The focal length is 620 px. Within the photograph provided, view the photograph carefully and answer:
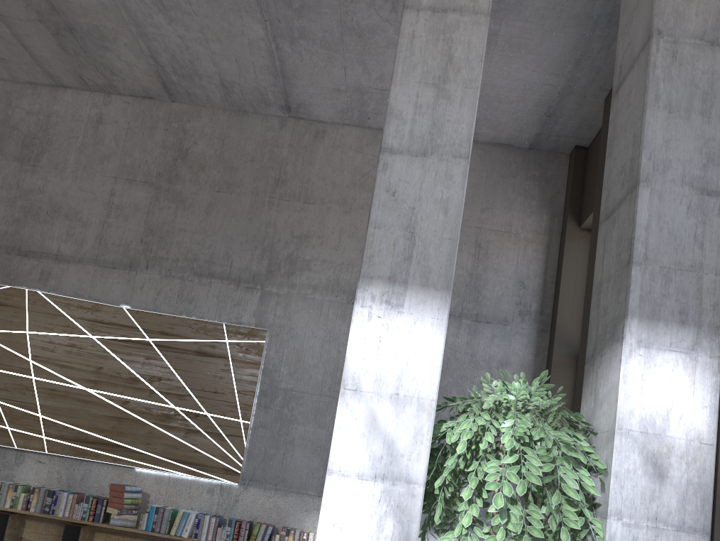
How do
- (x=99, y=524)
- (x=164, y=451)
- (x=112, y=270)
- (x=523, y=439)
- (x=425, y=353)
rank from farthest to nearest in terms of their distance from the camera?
(x=112, y=270) → (x=164, y=451) → (x=99, y=524) → (x=425, y=353) → (x=523, y=439)

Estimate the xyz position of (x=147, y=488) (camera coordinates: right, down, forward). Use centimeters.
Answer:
(-202, 206, 569)

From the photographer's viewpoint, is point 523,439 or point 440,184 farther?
point 440,184

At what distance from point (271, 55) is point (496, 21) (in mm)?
2025

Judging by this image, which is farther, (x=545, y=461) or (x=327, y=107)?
(x=327, y=107)

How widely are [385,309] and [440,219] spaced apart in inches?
18.6

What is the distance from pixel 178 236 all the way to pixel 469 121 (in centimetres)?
426

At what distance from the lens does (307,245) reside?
641cm

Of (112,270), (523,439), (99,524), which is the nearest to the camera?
(523,439)

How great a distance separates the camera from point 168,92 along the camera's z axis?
6.79 m

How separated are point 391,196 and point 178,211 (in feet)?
13.9

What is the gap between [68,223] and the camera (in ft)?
21.5

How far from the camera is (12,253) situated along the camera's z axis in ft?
21.2

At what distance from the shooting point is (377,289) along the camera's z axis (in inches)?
106

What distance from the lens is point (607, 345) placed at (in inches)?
110

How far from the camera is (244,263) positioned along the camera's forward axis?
6.37 metres

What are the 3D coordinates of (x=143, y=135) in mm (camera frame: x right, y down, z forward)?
(-2276, -1393, 6838)

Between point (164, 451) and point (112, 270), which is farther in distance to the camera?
point (112, 270)

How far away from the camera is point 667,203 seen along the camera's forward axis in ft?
9.12

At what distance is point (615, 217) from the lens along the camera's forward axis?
3.03 metres

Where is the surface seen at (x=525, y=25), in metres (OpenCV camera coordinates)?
(1.26, -1.84, 5.07)

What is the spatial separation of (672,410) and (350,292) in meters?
4.01

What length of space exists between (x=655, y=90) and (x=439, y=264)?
4.18ft
